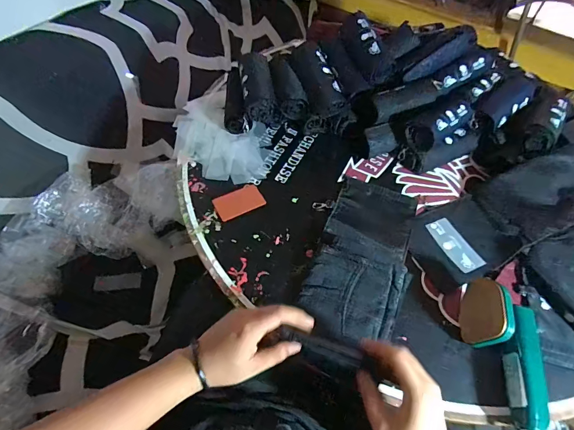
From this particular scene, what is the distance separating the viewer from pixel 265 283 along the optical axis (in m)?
0.547

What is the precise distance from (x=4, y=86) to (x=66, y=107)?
0.441 feet

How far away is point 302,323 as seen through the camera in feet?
1.390

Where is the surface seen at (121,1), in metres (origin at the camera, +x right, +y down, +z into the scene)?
(-0.545, -0.702, 1.150)

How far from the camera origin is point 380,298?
51.6 cm

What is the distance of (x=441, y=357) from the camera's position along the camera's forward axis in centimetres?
49.8

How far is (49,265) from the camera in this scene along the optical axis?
748 millimetres

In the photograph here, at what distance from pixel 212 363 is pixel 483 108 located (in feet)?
2.182

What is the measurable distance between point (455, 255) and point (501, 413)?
23.5cm

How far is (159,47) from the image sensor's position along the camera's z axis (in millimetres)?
1070

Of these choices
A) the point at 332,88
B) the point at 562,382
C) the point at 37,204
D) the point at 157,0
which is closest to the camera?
the point at 562,382

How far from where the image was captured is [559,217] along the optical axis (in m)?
0.601

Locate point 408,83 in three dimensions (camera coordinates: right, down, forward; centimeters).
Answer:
(24.1, -25.9, 69.2)

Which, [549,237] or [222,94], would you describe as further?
[222,94]

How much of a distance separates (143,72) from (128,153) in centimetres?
25.4

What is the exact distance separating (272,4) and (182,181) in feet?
3.148

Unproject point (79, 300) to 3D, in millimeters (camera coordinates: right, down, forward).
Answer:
(-457, 187, 769)

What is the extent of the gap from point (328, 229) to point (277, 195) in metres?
0.120

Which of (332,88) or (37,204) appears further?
(37,204)

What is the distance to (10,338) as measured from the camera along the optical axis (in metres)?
0.656

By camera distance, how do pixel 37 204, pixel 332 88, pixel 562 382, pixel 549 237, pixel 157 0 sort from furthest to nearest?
pixel 157 0
pixel 37 204
pixel 332 88
pixel 549 237
pixel 562 382

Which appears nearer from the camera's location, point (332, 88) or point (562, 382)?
point (562, 382)

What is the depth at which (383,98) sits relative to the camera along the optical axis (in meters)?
0.665
